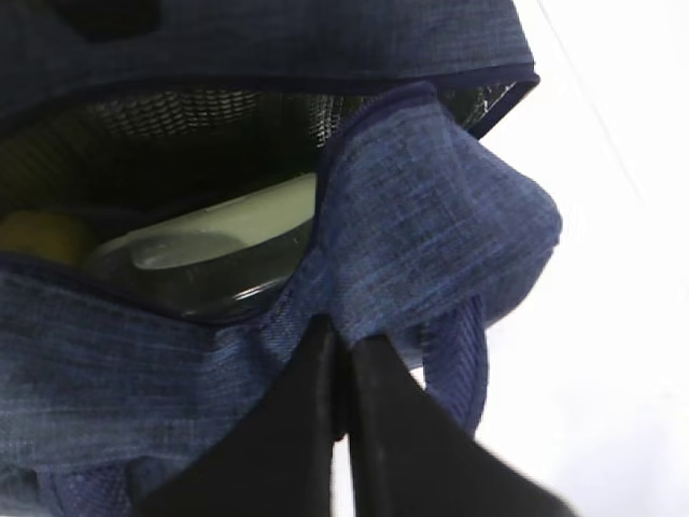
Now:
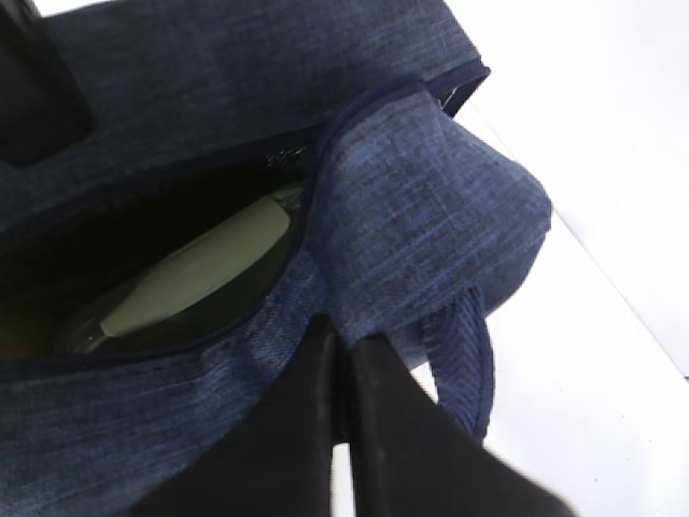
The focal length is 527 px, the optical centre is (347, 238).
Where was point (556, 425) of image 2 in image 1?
[580, 369]
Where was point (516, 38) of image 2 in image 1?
out of view
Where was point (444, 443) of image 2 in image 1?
on the gripper
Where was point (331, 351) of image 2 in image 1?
on the gripper
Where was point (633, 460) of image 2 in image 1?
[646, 414]
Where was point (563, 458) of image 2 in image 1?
[581, 399]
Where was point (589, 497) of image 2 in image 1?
[598, 438]
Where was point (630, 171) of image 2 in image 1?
out of view
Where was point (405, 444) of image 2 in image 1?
on the gripper
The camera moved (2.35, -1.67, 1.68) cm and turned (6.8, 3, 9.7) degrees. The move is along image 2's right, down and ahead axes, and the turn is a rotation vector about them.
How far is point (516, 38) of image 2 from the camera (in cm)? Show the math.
Same point in image 1: out of view, so can't triangulate
Depth ~ 41.6 cm
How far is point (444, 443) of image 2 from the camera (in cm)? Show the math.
Same point in image 1: it moves with the camera, so can't triangulate
Depth ~ 7.1 cm
